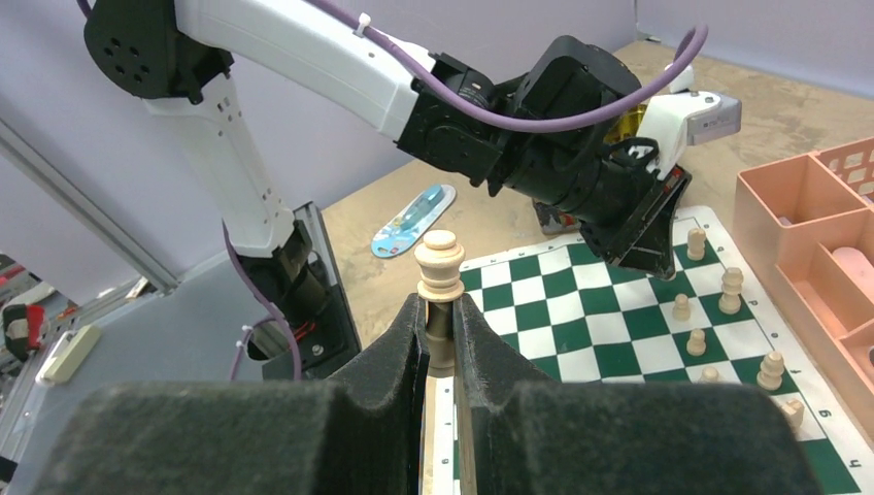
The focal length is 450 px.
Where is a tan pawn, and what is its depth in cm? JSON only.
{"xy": [438, 253], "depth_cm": 13.4}
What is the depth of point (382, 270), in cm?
64.9
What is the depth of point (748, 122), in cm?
59.6
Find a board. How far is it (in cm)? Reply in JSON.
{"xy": [574, 309], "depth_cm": 48.3}
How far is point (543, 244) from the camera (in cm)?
57.0
